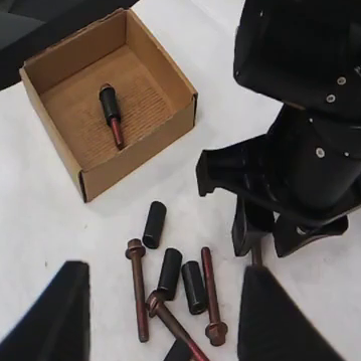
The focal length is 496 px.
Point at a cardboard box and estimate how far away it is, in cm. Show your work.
Position in the image: (142, 147)
Edges: (50, 135), (176, 64)
Span in the image = sqrt((176 - 50)^2 + (135 - 64)^2) = 145 px
Physical span ≈ 14.3 cm
Depth = focal length * physical span / span in the image = 496 * 14.3 / 145 = 48.9 cm
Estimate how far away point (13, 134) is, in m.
0.504
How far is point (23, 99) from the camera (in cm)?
53.4
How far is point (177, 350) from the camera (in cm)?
35.6
